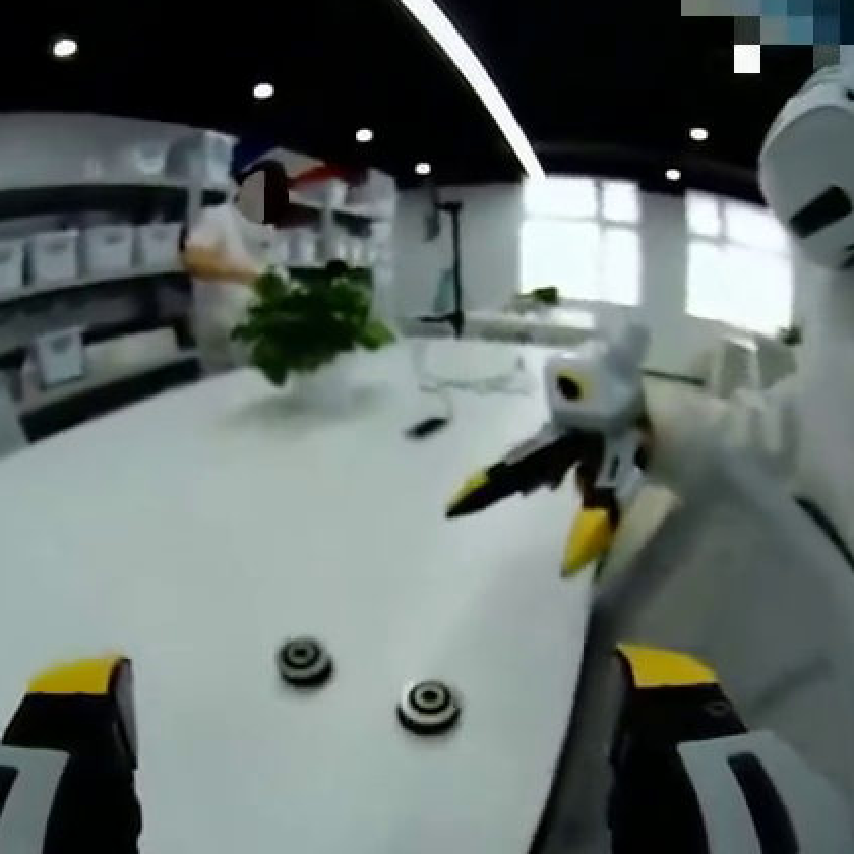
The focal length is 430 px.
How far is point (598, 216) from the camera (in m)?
3.963
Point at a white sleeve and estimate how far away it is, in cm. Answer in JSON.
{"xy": [692, 421], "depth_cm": 29.6}
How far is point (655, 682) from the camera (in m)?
0.072
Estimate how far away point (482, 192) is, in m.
4.567
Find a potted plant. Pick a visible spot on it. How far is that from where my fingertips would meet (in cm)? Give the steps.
Where the fingertips would meet: pixel (377, 659), depth ≈ 11.6 cm
Potted plant: pixel (299, 330), depth ≈ 85.8 cm
Forward = object depth - fingertip depth = 85.8 - 11.6 = 74.2 cm
Right of the fingertips ≈ -13.8 cm
Down from the fingertips ≈ -32.1 cm
Distance = √(forward² + right² + down²) = √(74.2² + (-13.8)² + (-32.1)²) = 82.0 cm
